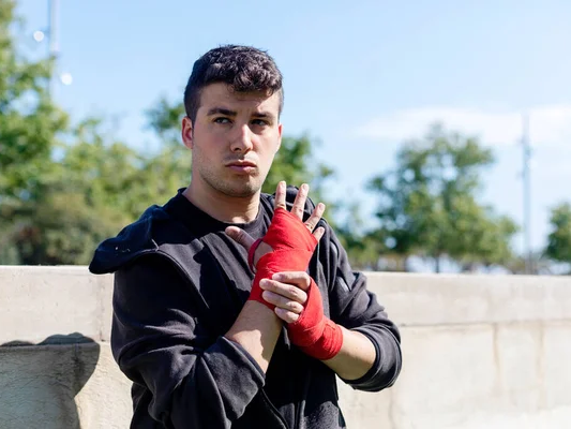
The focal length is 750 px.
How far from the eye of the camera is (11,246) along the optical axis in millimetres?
19283

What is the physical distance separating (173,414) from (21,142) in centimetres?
1912

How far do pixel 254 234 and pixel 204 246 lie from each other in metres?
0.20

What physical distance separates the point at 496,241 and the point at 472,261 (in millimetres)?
3064

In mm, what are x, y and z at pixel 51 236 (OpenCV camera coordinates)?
(-6104, 574, 19571)

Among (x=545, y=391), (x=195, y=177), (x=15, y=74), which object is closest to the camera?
(x=195, y=177)

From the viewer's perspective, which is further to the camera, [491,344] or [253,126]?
[491,344]

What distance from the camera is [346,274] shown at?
239 cm

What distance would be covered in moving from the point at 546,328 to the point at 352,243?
42.5m

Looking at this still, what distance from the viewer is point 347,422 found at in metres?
3.33

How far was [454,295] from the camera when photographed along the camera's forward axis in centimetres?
386

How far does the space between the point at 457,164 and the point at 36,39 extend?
39113 mm

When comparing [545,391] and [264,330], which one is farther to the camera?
[545,391]

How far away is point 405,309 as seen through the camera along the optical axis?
11.8ft

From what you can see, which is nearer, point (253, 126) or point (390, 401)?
point (253, 126)

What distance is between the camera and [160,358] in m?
1.84

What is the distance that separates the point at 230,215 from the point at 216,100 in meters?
0.34

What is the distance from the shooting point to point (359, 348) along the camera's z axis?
6.92 feet

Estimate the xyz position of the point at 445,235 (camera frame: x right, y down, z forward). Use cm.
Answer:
(1064, 139, 5010)

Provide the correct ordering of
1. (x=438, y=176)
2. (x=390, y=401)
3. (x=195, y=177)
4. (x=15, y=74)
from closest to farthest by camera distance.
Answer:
1. (x=195, y=177)
2. (x=390, y=401)
3. (x=15, y=74)
4. (x=438, y=176)

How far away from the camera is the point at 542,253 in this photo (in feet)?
171

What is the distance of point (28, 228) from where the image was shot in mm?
20221

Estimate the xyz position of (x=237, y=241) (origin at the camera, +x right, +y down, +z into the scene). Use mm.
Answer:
(-136, 77, 2118)
